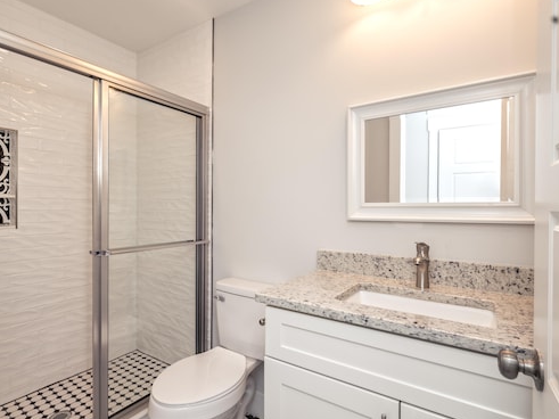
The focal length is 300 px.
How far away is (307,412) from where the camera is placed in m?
1.06

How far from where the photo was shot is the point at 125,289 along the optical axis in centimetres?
166

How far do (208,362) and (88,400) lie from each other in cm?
87

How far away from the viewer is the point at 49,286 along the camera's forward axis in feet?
5.90

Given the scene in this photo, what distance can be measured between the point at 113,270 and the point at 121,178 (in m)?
0.50

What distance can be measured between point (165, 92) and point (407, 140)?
1.28m

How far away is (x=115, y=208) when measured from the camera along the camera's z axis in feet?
4.94

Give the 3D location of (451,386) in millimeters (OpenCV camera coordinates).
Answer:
(455, 476, 860)

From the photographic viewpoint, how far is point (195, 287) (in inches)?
76.1

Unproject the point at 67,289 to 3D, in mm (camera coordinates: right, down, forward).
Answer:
(-1398, 528, 1878)

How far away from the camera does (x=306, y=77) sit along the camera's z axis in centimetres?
160

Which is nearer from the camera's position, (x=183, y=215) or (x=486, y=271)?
(x=486, y=271)

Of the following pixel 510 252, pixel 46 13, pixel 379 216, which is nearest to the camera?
pixel 510 252

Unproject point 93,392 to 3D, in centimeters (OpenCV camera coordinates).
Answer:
(-90, 88, 138)

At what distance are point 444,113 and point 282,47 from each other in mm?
896

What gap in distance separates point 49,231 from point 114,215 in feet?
2.27

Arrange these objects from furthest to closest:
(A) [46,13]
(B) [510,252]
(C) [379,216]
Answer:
(A) [46,13] > (C) [379,216] > (B) [510,252]

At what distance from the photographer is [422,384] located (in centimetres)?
89

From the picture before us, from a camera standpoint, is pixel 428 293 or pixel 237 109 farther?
pixel 237 109

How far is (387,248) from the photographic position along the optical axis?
1.41 m

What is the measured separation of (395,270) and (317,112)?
84cm

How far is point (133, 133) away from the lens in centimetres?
164

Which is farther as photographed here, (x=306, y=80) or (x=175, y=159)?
(x=175, y=159)
